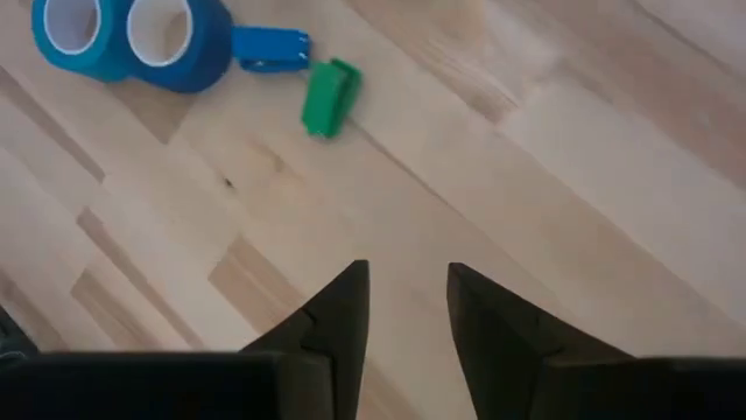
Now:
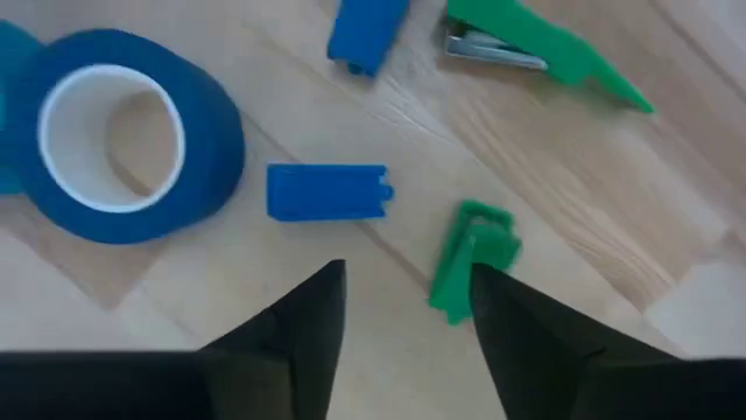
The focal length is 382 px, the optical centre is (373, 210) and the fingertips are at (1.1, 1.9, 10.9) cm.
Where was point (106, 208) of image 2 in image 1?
[153, 65]
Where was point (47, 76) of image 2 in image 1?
out of view
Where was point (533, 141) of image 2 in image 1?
[405, 8]
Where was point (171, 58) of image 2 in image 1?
out of view
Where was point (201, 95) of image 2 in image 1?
out of view
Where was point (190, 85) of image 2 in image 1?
out of view
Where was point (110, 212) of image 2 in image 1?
[152, 66]
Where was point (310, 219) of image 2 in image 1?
[266, 70]
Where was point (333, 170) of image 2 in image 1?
[272, 33]
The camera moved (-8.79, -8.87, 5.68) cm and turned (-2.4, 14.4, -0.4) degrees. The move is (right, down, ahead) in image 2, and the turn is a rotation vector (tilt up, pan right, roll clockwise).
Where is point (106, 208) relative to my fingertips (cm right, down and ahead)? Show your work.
Match in image 1: (153, 65)
Lens distortion: small
With the camera's turn undone = (153, 65) rotated by (2.4, -14.4, 0.4) degrees = (-6, 11)
Disparity in y = 11 - 208 = -197 px
Pixels from centre = 11 - 210 = -199 px
Depth = (focal length · move down - pixels from centre · move ahead) / disparity = (382 · (-8.87) - (-199) · 5.68) / (-197) = (-3388.34 - (-1130.32)) / (-197) = -2258.02 / (-197) = 11.5 cm
Right of the camera = (x - centre x) · depth / focal length = (106 - 373) · 11.5 / 382 = -8.0 cm
Down from the camera = (y - centre y) · depth / focal length = (208 - 210) · 11.5 / 382 = -0.1 cm
From the fingertips = (right, down, depth) - fingertips = (-8.0, -0.1, 11.5) - (1.1, 1.9, 10.9) = (-9.1, -2.0, 0.6) cm
Between the fingers? no
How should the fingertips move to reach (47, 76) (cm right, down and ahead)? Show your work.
Match in image 1: out of view, so can't triangulate
Estimated depth ≈ 10.9 cm
Right of the camera = (x - centre x) · depth / focal length = (47 - 373) · 10.9 / 382 = -9.3 cm
Down from the camera = (y - centre y) · depth / focal length = (76 - 210) · 10.9 / 382 = -3.8 cm
From the fingertips = (right, down, depth) - fingertips = (-9.3, -3.8, 10.9) - (1.1, 1.9, 10.9) = (-10.4, -5.7, 0.0) cm
Between the fingers? no
